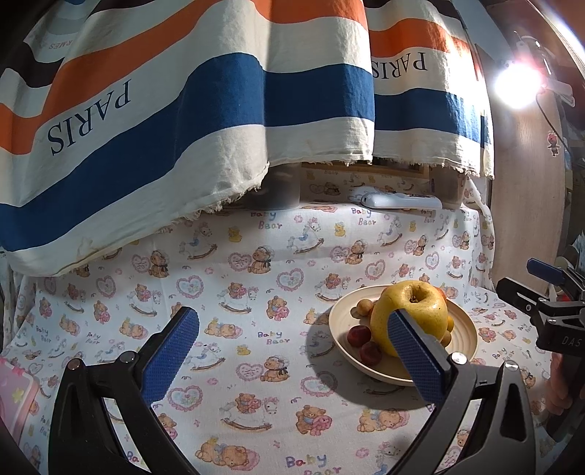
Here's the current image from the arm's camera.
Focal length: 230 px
> Estimate the camera's range to the spot at pixel (313, 314). [cm]
29.8
> In the actual world, the spot at pixel (209, 275) is how far from the spot at pixel (126, 327), in cm?
15.1
> How far away from the viewer does the spot at pixel (126, 327) sit, in cm?
23.4
> Depth estimate for the spot at pixel (162, 412), please. [cm]
13.4
